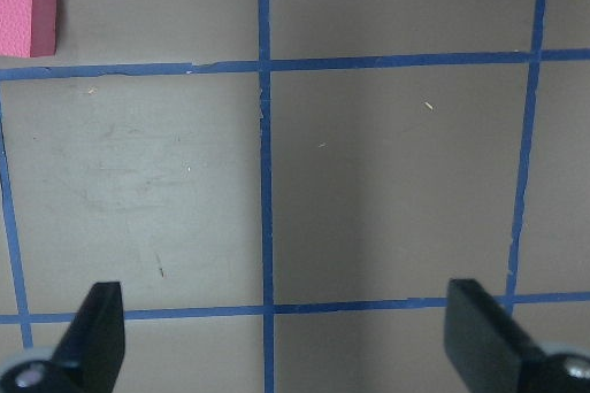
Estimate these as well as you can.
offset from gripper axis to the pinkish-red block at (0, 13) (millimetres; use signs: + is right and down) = -201, -95
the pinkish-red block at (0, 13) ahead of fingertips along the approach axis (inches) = 10.4
